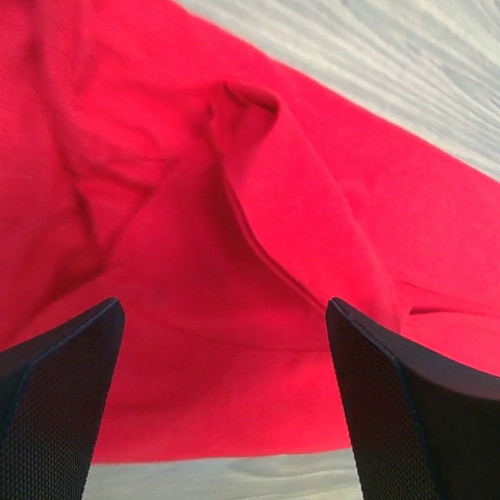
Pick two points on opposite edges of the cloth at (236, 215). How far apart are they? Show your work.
Physical size: about 24.7 cm
Opposite edges: (236, 39), (236, 455)
Size in pixels = 455 - 39 = 416 px
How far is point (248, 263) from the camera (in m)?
0.242
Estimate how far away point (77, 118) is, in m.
0.188
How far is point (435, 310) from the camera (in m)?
0.347
